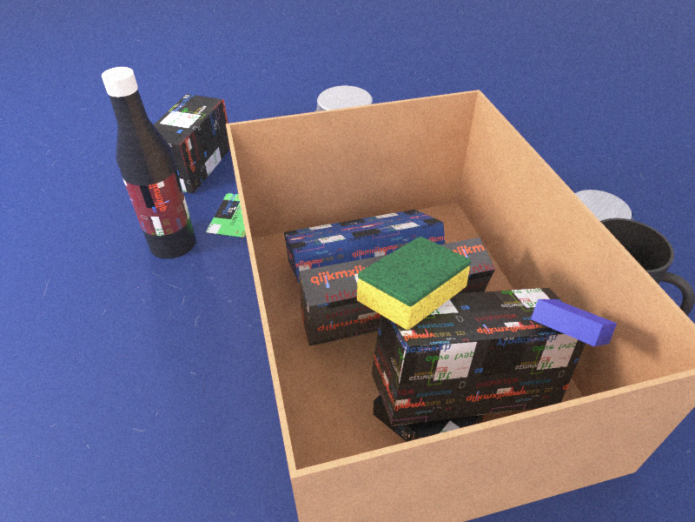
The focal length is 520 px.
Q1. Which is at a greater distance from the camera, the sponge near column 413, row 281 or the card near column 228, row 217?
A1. the card

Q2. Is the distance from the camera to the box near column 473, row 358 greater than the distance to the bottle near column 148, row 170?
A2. no

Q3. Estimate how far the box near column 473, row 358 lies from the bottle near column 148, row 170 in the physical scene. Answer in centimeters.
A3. about 39cm

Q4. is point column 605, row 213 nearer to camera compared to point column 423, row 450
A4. no

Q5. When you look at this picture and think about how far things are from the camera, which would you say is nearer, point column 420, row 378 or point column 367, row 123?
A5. point column 420, row 378

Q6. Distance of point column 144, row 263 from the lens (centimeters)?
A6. about 66cm

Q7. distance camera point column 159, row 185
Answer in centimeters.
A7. about 59cm

